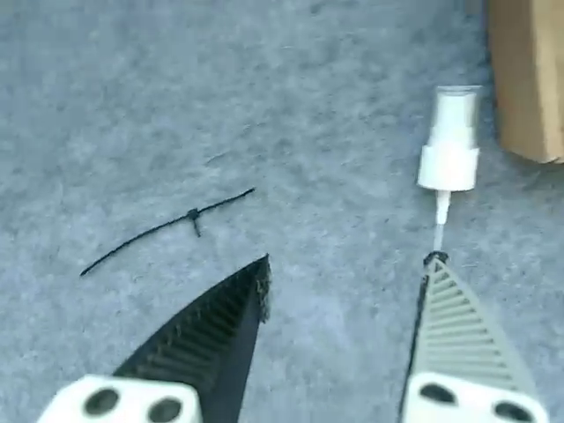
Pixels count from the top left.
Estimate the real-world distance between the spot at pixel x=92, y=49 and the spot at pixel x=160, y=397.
~16.6 centimetres.

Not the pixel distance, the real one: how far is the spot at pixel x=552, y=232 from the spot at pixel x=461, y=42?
~9.7 centimetres.

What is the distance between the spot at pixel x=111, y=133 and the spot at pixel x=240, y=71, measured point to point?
~7.1 centimetres.

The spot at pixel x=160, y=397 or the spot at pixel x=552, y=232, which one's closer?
The spot at pixel x=160, y=397.

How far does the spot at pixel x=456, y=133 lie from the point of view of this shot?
~16.1 centimetres.

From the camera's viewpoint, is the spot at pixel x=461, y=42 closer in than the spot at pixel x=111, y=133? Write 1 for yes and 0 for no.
1

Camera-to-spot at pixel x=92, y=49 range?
~18.3 centimetres.

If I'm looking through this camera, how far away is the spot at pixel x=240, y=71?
~17.8 centimetres.

